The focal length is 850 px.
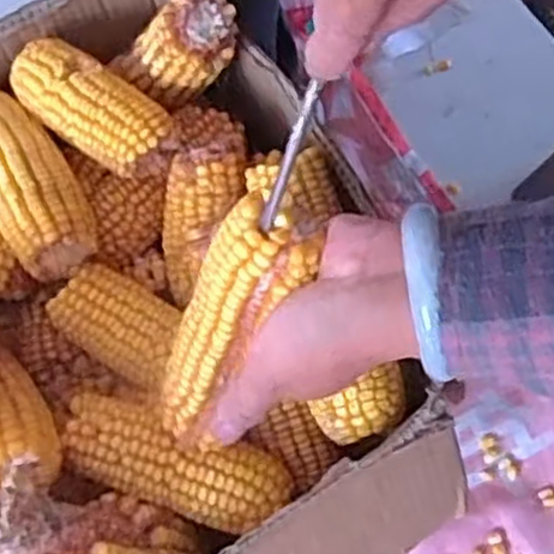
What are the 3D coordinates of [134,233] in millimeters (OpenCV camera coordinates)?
(-85, -27, 512)

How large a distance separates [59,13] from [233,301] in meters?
0.247

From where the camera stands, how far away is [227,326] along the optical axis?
0.376 metres

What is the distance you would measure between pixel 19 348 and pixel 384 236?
0.909ft

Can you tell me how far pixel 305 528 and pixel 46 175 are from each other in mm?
229

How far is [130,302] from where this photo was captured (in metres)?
0.474

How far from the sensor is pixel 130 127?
464 millimetres

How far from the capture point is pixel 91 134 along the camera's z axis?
0.473 metres

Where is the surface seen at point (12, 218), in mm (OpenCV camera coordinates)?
(-142, -32, 459)

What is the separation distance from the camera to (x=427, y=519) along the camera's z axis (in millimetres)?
465

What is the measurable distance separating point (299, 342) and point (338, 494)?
0.097 m

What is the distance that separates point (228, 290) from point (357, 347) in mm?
64

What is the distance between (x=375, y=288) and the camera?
13.05 inches

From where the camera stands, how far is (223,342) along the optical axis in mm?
380

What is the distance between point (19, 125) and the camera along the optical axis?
491mm

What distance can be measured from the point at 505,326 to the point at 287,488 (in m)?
0.186

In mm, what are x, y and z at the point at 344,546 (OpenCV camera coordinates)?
(35, 135, 438)

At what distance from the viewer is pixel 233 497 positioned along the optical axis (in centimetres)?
43.1
